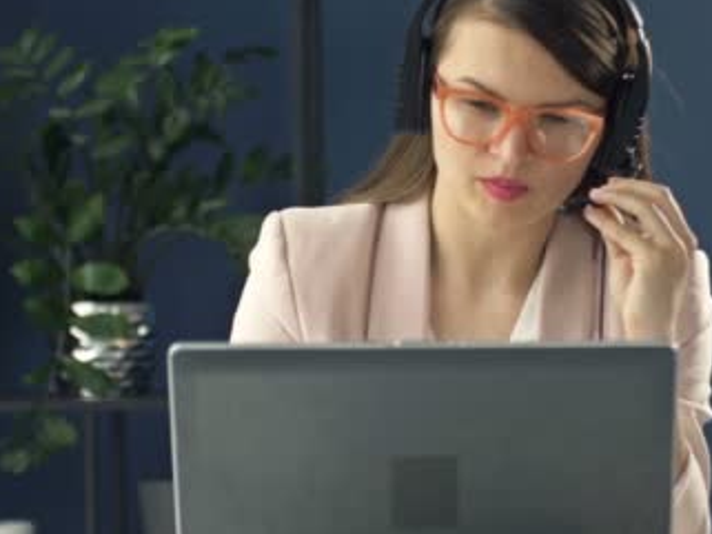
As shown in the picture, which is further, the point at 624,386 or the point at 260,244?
the point at 260,244

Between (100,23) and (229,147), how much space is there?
336 millimetres

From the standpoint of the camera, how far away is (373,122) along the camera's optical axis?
3627 millimetres

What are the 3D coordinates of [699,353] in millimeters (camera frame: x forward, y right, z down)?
(2159, 390, 98)

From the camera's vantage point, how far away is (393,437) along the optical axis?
1.44m

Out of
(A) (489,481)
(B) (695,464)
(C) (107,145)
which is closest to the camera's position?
(A) (489,481)

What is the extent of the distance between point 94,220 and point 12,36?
0.60m

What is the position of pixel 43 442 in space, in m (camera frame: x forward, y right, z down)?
(3.24, -0.52, 0.29)

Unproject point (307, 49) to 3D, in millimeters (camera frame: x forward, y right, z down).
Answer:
(3405, -86, -384)

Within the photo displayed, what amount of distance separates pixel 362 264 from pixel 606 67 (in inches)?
15.2

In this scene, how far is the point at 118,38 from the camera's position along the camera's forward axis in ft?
11.9

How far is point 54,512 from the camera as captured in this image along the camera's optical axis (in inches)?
145

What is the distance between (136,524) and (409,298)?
5.23 ft

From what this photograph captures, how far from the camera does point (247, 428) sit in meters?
1.45

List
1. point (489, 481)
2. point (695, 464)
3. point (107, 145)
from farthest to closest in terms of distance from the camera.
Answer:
point (107, 145) > point (695, 464) > point (489, 481)

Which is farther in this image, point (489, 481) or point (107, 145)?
point (107, 145)

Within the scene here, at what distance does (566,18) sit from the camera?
6.65 ft

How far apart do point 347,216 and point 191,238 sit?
1404 millimetres

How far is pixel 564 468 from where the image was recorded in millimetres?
1433

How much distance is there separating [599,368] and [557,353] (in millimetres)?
34

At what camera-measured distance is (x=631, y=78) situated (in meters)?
2.05

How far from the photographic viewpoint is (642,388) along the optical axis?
1434 millimetres
